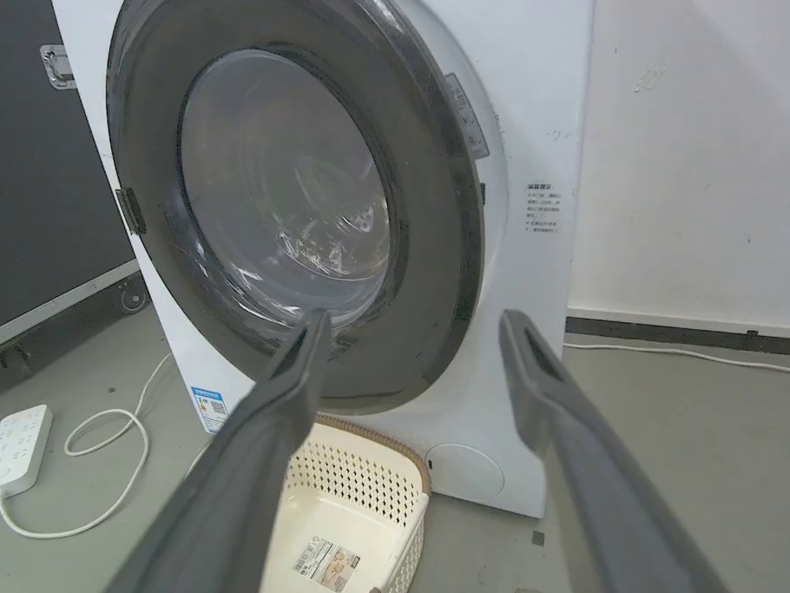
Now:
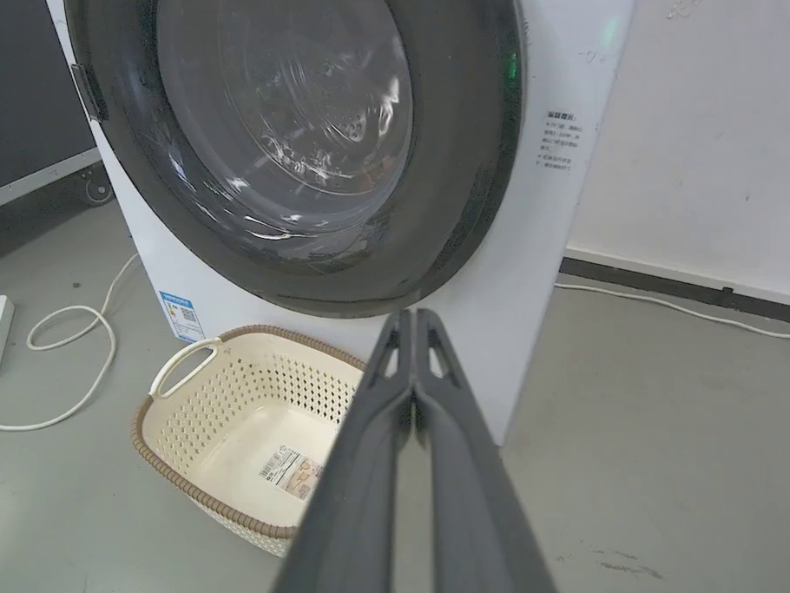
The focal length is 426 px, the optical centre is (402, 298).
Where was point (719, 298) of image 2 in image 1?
[745, 342]
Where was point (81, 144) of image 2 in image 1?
[118, 258]
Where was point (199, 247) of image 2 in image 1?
[226, 340]
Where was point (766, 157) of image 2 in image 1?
[757, 200]
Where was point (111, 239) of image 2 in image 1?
[144, 343]
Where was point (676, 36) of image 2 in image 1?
[647, 105]
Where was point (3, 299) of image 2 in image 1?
[43, 409]
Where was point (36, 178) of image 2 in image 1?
[78, 293]
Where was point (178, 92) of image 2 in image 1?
[205, 205]
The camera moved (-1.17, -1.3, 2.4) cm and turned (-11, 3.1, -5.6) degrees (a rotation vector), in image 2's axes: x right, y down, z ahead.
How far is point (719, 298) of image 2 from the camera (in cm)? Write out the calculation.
Match in image 1: (745, 342)
Lens distortion: too large to triangulate
Depth ≈ 91.6 cm
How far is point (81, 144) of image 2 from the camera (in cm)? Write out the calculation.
Match in image 1: (118, 258)
Lens distortion: too large to triangulate
Depth ≈ 113.2 cm
